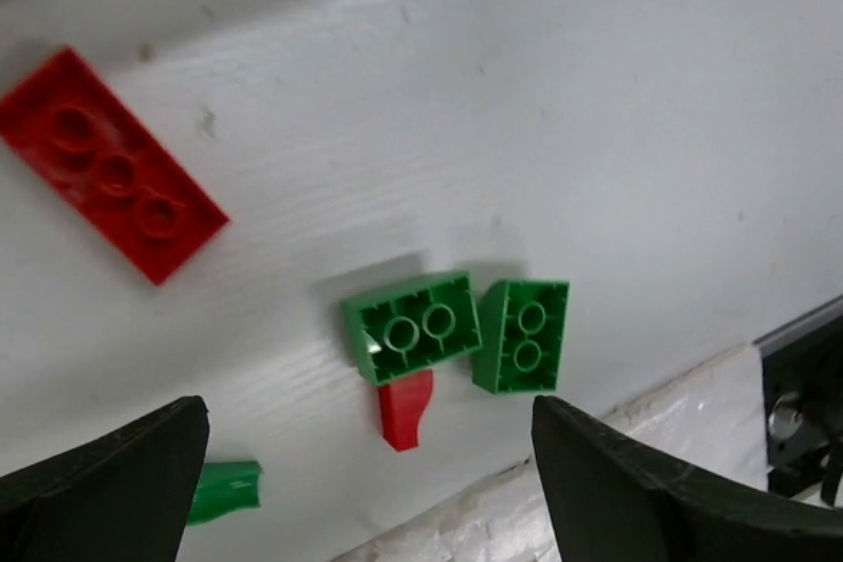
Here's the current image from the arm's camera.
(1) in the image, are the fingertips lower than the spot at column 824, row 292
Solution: Yes
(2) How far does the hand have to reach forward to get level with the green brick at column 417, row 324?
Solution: ~6.1 centimetres
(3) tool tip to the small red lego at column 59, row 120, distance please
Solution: ~11.9 centimetres
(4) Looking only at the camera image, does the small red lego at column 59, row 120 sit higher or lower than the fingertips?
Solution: Higher
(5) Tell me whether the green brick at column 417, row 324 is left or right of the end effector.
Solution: Right
